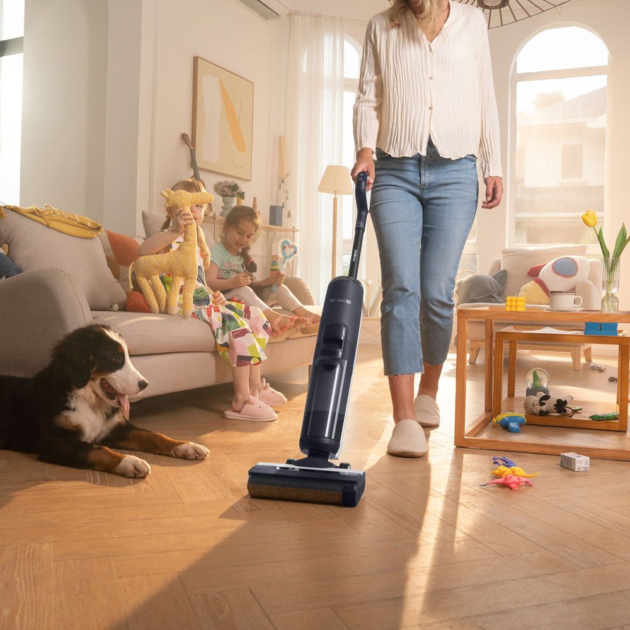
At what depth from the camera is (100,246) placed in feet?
8.59

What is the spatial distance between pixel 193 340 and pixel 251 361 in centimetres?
23

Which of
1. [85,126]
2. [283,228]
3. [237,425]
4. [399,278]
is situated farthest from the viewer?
[283,228]

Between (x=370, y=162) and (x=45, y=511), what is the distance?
1.15m

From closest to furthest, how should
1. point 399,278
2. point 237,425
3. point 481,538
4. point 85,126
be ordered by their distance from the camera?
1. point 481,538
2. point 399,278
3. point 237,425
4. point 85,126

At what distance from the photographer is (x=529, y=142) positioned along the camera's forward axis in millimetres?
5988

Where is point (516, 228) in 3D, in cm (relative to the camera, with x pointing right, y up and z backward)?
(180, 77, -604)

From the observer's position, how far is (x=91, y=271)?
248cm

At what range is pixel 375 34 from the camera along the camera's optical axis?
6.46ft

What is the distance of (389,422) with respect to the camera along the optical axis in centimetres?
243

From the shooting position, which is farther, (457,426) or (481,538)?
(457,426)

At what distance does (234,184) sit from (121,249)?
215 cm

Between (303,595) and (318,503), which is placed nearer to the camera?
(303,595)

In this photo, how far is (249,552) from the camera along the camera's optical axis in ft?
3.72

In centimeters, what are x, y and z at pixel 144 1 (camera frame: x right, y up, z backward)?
(-104, 191, -413)

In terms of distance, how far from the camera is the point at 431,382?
2.30 metres

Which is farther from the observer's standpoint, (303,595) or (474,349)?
(474,349)

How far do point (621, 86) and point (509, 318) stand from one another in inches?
178

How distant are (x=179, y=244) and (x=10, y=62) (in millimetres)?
3943

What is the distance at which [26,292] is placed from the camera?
194 centimetres

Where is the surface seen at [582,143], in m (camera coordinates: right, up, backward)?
(2.30, 1.48, -5.83)

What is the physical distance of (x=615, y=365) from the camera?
4.70 metres

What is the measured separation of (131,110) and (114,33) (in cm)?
49
